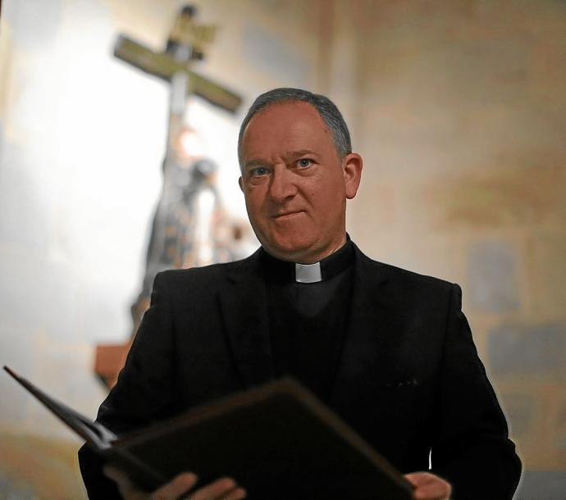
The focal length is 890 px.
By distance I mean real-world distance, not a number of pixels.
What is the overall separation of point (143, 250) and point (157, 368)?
225 cm

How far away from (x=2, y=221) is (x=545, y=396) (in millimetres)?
2585

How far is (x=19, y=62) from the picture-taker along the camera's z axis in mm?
3768

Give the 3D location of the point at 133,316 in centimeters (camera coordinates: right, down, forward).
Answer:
(-70, 31, 418)

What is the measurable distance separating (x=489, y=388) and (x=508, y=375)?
7.86 ft

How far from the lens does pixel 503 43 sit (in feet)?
16.0

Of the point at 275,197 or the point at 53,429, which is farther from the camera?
the point at 53,429

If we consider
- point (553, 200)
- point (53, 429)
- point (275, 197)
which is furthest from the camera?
point (553, 200)

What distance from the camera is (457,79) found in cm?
500

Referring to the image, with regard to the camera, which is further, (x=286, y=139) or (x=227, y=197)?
(x=227, y=197)

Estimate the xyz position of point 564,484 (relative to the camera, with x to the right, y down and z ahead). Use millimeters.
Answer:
(1282, 1066, 4051)

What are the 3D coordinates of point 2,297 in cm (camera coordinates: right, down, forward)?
(-113, 19, 358)

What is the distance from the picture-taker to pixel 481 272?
4629 millimetres

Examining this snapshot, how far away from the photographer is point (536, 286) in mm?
4418

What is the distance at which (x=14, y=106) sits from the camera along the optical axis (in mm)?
3736

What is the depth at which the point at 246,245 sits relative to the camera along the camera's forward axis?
4.80m

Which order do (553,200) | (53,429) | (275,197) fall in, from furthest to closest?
(553,200) > (53,429) > (275,197)

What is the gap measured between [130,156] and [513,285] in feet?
6.62

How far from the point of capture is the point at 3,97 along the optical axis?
3695 millimetres

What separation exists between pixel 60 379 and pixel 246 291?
1857 millimetres

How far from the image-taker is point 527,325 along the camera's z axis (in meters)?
4.38

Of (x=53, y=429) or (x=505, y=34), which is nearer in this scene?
(x=53, y=429)

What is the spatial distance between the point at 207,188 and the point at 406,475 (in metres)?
2.89
